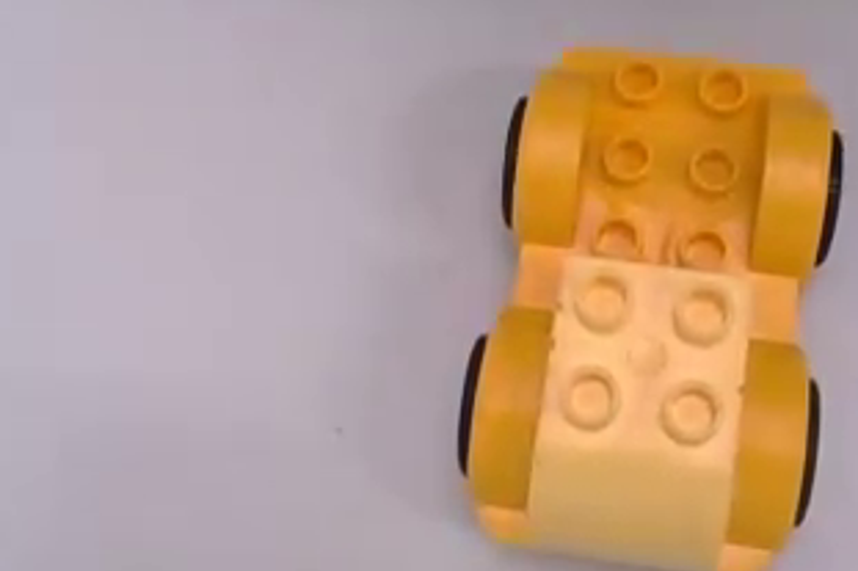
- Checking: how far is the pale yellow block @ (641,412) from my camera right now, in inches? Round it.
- around 7in
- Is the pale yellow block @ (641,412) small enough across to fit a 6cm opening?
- yes
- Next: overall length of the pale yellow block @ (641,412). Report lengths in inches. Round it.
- around 2in
